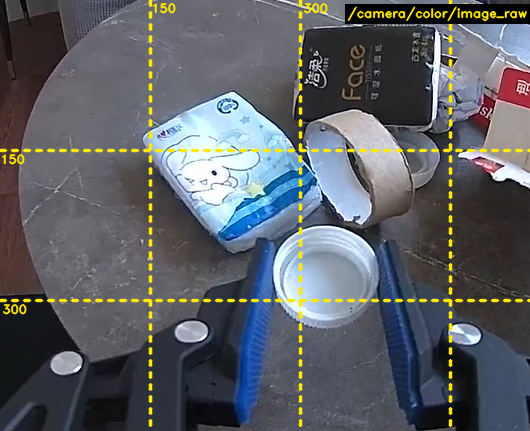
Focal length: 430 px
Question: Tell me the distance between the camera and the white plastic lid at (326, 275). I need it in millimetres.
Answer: 123 mm

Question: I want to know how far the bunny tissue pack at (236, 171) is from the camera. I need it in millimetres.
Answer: 186 mm

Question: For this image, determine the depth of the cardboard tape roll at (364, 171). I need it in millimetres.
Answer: 164 mm

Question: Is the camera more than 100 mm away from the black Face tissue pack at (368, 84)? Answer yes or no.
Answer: yes

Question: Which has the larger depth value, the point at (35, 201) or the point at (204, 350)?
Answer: the point at (35, 201)

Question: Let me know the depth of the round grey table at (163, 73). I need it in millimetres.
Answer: 262 mm

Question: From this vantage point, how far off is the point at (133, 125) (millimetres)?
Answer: 229 mm

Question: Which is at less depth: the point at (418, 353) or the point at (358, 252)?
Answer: the point at (418, 353)

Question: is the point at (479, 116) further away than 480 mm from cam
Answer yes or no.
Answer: no

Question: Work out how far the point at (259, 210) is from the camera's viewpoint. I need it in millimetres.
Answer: 173 mm

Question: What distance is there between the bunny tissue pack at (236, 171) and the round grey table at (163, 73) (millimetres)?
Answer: 117 mm

